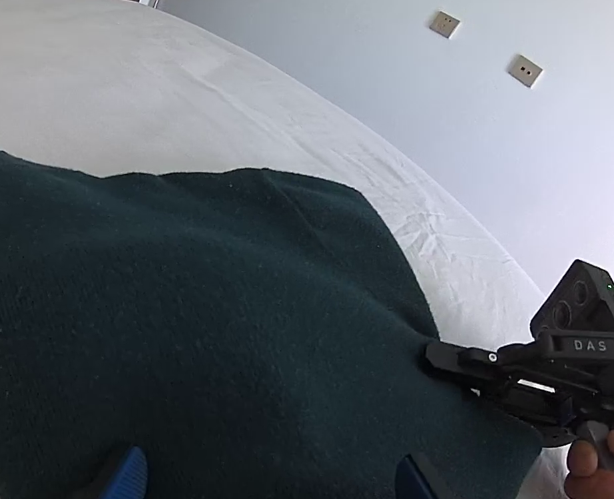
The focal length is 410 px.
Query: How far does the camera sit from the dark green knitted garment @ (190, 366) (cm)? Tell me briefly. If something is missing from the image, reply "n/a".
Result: About 12.3 cm from the camera.
